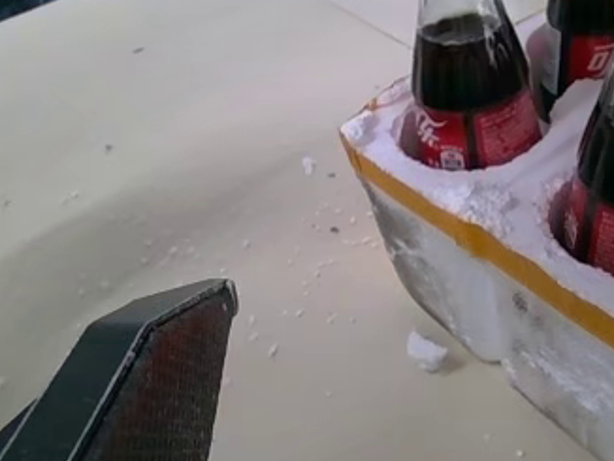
1. camera to the crate seen at (582, 328) distance pls
1. 9.1 inches 2. 4.7 inches
1
2. Is the camera more than 5 inches away from point (456, 450)?
1. Yes 2. No
1
3. Find the depth of point (552, 2).
1. 12.6 inches 2. 19.0 inches
1
4. I'd like to know which is nearer the camera: point (230, 253) or point (479, 64).
1. point (479, 64) 2. point (230, 253)
1
5. Distance of point (481, 221) from camera < 4.3 inches?
1. No 2. Yes
1
6. Hey, which is nearer the camera, point (481, 313) or point (309, 345)?
1. point (309, 345) 2. point (481, 313)
2
